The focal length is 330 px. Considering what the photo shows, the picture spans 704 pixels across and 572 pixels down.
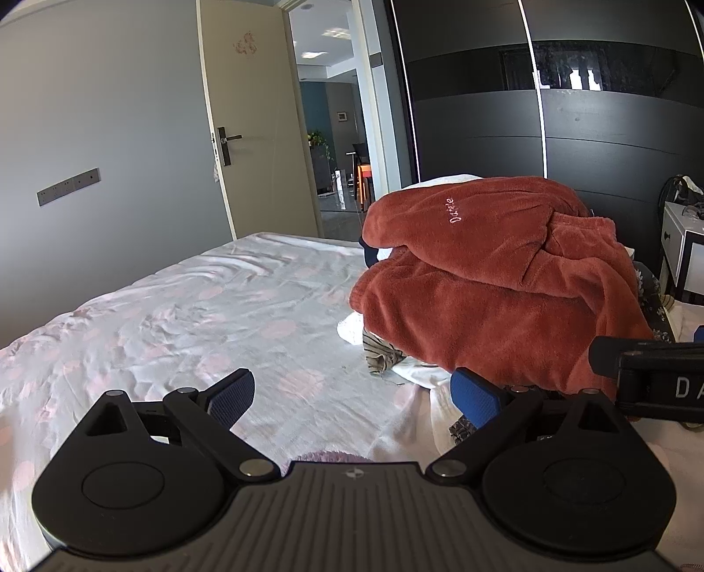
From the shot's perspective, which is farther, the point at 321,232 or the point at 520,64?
the point at 321,232

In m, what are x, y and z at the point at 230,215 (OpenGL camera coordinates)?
(-0.794, 0.498, -1.981)

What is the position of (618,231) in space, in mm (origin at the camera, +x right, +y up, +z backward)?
(1225, 284, -1124)

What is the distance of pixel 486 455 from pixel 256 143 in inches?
90.43

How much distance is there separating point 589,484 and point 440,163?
1.898m

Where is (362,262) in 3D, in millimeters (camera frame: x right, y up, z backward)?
(27, 83, -902)

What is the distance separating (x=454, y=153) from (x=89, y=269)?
2.212 meters

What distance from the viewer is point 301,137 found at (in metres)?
2.313

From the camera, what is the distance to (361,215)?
3.976 m

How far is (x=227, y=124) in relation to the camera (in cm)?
178.7

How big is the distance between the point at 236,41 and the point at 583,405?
250.4 centimetres

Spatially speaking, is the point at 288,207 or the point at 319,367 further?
the point at 288,207

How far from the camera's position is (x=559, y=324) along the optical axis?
30.7 cm

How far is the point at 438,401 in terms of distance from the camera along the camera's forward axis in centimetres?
36.7

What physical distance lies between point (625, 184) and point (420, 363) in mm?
1384

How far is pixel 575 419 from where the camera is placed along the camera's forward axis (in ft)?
0.232

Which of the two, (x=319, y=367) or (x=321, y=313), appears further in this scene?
(x=321, y=313)

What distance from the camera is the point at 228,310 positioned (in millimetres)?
737

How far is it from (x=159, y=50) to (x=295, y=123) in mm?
1202

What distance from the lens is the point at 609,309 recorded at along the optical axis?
0.228 meters

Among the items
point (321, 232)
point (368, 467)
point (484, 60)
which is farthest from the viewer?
point (321, 232)

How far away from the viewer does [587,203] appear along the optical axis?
3.936 feet

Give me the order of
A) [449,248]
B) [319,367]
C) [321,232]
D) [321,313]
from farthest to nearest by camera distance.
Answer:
[321,232] → [321,313] → [319,367] → [449,248]
